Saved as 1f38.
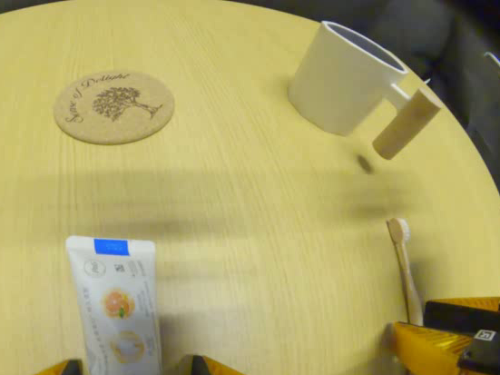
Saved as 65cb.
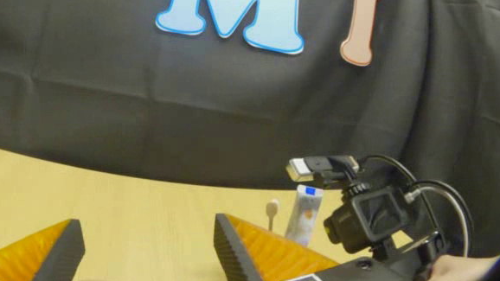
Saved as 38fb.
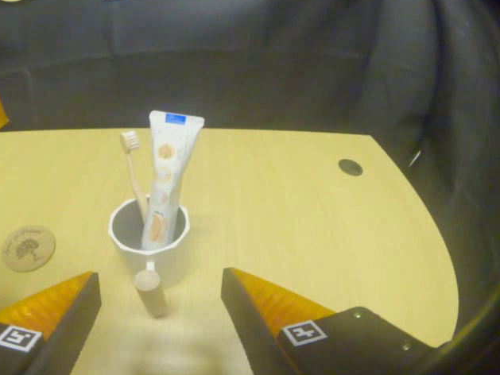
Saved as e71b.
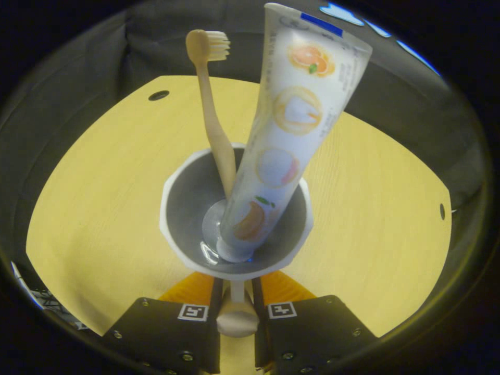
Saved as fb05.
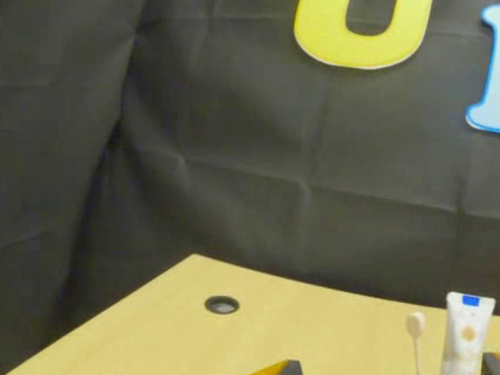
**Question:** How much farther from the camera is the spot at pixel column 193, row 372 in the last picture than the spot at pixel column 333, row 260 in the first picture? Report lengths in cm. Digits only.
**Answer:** 26.8

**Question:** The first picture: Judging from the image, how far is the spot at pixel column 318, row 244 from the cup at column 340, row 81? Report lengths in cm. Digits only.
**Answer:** 14.7

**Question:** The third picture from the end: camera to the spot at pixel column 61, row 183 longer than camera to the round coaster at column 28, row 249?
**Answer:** yes

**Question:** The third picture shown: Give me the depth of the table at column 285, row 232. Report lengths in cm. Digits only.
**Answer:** 37.5

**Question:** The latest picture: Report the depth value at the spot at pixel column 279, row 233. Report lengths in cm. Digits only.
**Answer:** 89.0

